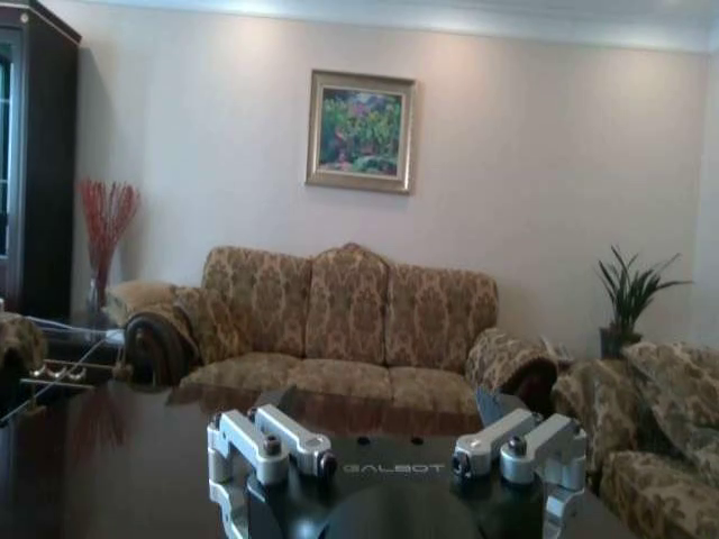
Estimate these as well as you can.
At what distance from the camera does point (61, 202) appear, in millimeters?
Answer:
It's roughly 2705 millimeters from the lens.
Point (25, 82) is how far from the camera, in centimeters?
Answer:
Looks like 240.9 centimeters.
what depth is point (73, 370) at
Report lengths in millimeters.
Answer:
Roughly 2027 millimeters from the viewpoint.
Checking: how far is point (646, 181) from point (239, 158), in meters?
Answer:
Best guess: 3.126 meters.
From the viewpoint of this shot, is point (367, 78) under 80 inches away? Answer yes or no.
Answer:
No
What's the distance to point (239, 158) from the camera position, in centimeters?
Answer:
Estimated at 281.6 centimeters.
